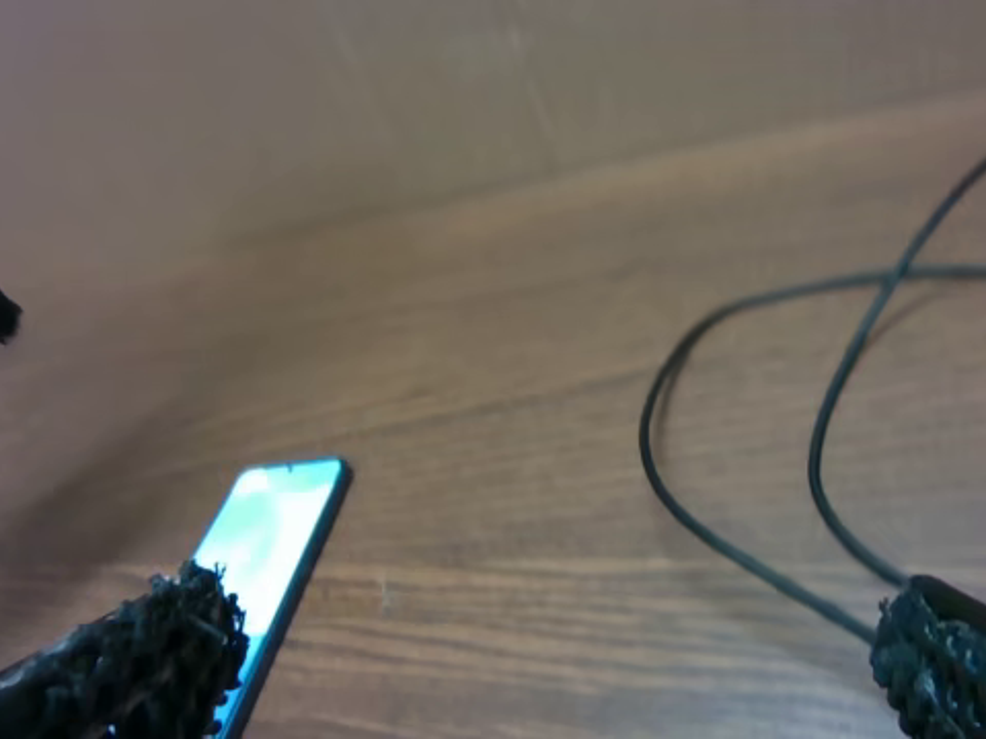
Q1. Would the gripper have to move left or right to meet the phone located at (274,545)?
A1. From what I can see, left.

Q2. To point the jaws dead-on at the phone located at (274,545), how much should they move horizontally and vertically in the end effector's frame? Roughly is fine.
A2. It's 15 cm left and 15 cm down in the gripper's frame.

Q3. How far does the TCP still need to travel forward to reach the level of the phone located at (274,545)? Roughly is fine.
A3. 19 cm forward.

